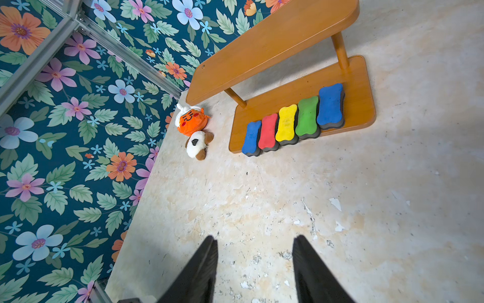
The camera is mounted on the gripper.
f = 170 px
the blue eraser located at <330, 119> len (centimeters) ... 6.8
